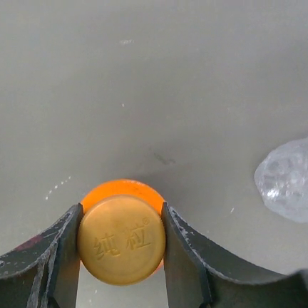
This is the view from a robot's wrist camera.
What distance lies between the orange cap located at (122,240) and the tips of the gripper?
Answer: 31 mm
